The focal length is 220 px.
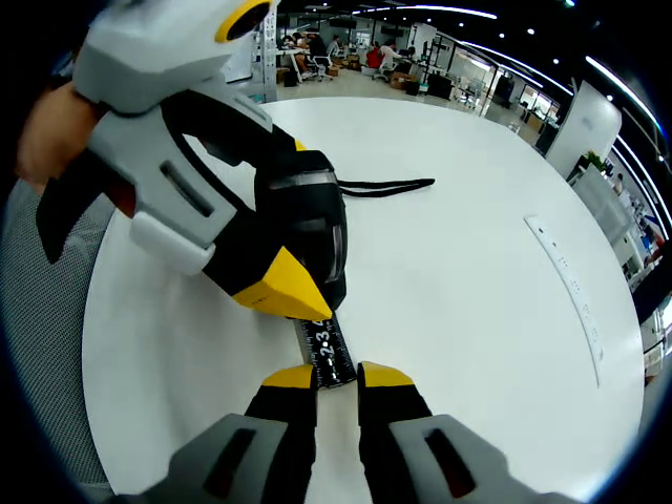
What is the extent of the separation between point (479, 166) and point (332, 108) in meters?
0.292

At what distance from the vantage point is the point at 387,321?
14.5 centimetres

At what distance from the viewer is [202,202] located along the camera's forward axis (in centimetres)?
6.4

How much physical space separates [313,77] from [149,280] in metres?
4.619

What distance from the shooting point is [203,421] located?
0.308 ft

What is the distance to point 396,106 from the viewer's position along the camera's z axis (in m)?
0.417

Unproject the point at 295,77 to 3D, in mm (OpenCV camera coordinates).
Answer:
(-748, -3146, 2780)

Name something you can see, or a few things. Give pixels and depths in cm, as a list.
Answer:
- case (306, 225): 9.5 cm

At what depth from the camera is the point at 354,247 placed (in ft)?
0.583

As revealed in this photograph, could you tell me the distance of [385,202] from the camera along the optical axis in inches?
8.32

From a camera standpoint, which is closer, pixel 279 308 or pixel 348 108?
pixel 279 308

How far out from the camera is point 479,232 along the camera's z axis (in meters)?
0.204

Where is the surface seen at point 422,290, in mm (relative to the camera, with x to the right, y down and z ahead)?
(64, 23, 161)

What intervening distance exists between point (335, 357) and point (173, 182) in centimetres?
11.8

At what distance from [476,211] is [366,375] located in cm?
22.8

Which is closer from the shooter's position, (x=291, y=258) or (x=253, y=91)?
(x=291, y=258)

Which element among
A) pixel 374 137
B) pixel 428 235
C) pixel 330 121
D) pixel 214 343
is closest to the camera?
pixel 214 343

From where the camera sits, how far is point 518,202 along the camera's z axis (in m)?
0.256
